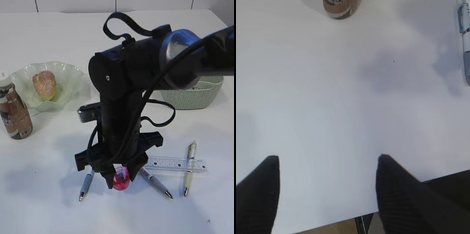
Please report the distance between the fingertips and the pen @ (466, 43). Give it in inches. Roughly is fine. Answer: ~15 in
